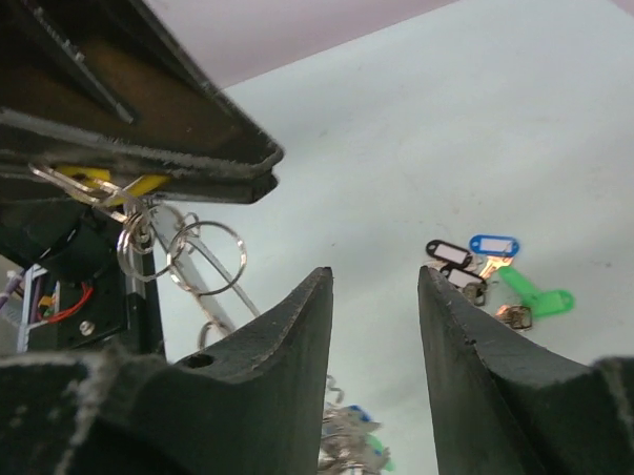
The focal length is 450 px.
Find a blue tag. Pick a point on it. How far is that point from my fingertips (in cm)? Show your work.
Where the fingertips would meet: at (375, 276), depth ≈ 14.9 cm
Blue tag: at (486, 244), depth ≈ 45.6 cm
Ahead = object depth - fingertip depth = 45.6 - 14.9 = 30.7 cm
Right of the fingertips ≈ 11.1 cm
Down from the fingertips ≈ 0.3 cm
Straight-line distance = √(ahead² + right² + down²) = √(30.7² + 11.1² + 0.3²) = 32.6 cm
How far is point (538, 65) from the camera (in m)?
0.597
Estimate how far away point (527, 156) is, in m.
0.515
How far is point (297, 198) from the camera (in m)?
0.533
